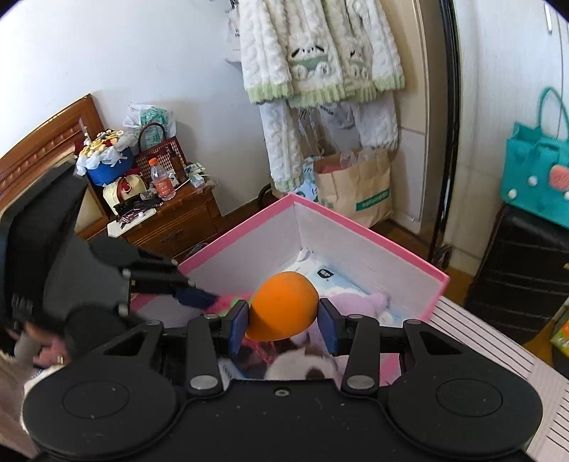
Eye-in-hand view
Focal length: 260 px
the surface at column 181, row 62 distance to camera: 94.0 cm
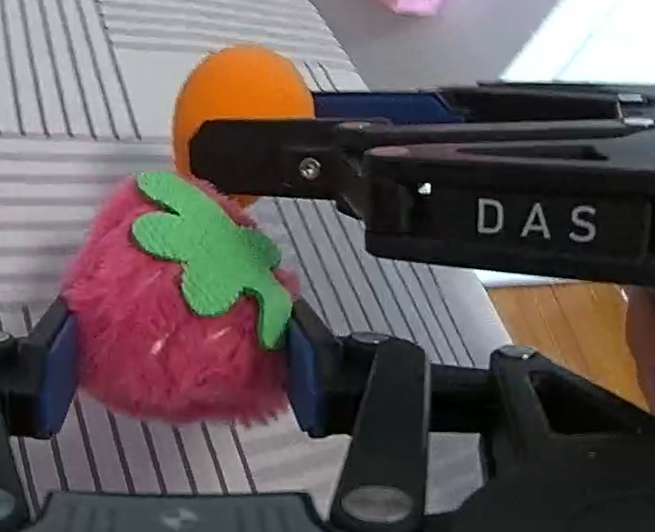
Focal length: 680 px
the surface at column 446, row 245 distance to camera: 11.4 cm
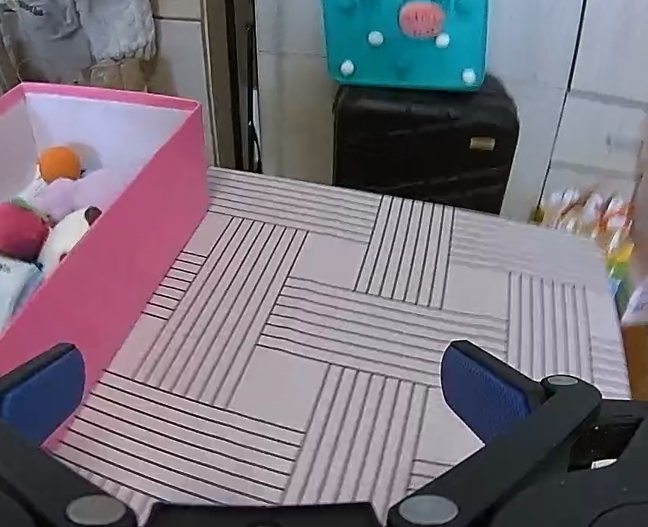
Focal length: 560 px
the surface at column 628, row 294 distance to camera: 124.1 cm
